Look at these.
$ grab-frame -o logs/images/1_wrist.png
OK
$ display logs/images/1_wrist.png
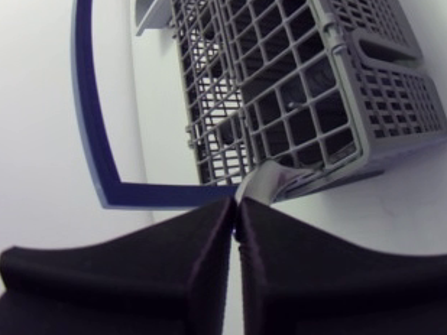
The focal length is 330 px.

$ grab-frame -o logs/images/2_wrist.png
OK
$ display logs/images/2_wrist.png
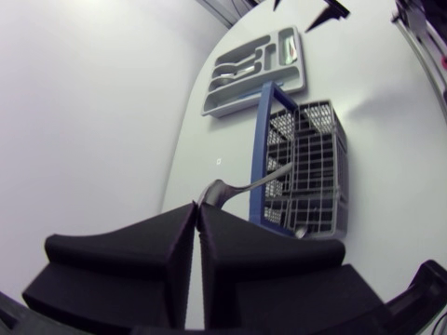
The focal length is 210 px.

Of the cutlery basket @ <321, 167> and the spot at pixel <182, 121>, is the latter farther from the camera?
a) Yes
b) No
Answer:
a
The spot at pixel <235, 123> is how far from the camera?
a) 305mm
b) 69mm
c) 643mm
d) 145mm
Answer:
c
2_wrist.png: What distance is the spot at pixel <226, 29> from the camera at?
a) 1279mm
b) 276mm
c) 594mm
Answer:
a
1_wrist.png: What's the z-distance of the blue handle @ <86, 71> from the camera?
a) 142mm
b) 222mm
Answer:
a
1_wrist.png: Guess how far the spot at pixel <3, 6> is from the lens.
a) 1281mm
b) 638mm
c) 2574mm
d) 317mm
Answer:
b
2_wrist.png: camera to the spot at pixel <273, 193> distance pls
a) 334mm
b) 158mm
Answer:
a
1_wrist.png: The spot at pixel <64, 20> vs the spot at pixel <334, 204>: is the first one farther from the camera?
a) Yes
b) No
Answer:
a
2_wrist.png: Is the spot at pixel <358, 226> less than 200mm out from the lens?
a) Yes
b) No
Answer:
b
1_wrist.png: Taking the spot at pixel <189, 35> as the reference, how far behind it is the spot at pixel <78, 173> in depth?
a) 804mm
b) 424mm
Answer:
b
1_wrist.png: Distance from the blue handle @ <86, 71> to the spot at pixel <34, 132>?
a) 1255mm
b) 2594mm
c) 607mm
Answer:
c
